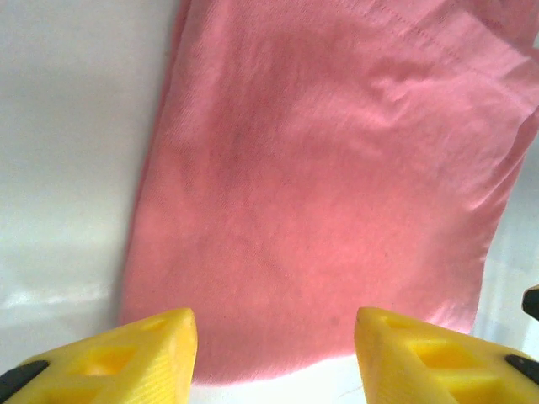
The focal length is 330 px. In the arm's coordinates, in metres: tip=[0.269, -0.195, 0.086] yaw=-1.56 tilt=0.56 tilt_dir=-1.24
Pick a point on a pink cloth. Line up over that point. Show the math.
Pink cloth: at (341, 140)
Spot straight below the gripper: (199, 246)
Error right in the image ~ 0.081 m
Error up in the image ~ 0.040 m
Image right, in the arm's axes = (cos(yaw), sin(yaw)) = (cos(-1.56), sin(-1.56)) = (0.011, -1.000)
Image up, in the arm's axes = (-sin(yaw), cos(yaw)) = (1.000, 0.011)
Move = error right * image right + error up * image up = 0.081 * (0.011, -1.000) + 0.040 * (1.000, 0.011) = (0.041, -0.081) m
Goal = tip + move = (0.269, -0.195) + (0.041, -0.081) = (0.310, -0.276) m
Length of the move = sqrt(0.041**2 + (-0.081)**2) = 0.091 m
Lined up before the move (within 0.02 m)? 0.091 >= 0.02, so no
